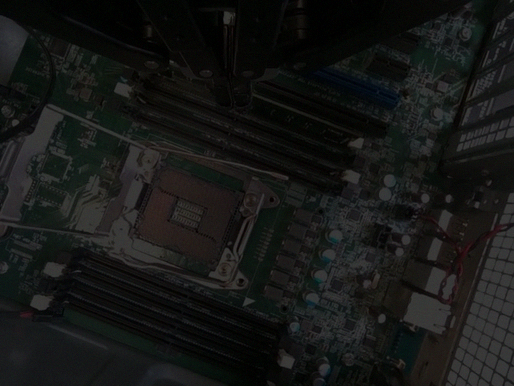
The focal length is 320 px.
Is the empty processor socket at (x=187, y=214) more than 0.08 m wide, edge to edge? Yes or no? No
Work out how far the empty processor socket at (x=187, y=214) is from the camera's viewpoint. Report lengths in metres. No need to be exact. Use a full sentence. As far as I can tell, the empty processor socket at (x=187, y=214) is 0.20 m from the camera.
